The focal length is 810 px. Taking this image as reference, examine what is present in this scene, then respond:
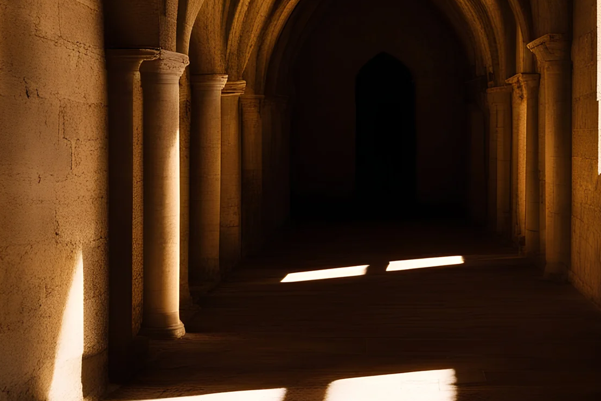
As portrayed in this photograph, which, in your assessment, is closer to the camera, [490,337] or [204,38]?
[490,337]

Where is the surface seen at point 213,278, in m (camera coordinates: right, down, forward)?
(-1.02, 0.91, 9.62)

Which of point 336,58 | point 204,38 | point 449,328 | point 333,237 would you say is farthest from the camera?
point 336,58

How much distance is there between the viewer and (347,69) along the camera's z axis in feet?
61.2

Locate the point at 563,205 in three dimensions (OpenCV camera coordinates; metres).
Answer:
(2.98, 0.05, 9.07)

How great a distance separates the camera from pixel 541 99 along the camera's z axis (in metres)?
10.4

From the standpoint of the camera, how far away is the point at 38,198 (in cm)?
451

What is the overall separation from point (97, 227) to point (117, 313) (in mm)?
649

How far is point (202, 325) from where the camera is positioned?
24.4 feet

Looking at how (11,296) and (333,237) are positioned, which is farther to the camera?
(333,237)

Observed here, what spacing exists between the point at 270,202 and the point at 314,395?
9366mm

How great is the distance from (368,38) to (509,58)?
6221mm

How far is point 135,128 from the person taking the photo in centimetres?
604

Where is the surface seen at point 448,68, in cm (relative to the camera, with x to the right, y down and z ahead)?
(345, -307, 1847)

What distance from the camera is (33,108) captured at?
4.39 metres

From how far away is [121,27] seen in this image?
5654 millimetres

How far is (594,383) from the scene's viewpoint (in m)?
5.39

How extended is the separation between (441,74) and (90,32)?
1408 cm

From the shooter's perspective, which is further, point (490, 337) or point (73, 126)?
point (490, 337)

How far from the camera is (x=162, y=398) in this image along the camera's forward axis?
17.4ft

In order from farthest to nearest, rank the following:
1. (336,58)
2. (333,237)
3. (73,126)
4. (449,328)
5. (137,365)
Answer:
(336,58) > (333,237) > (449,328) > (137,365) > (73,126)

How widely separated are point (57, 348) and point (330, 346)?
2.39 metres

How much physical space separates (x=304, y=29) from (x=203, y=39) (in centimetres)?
816
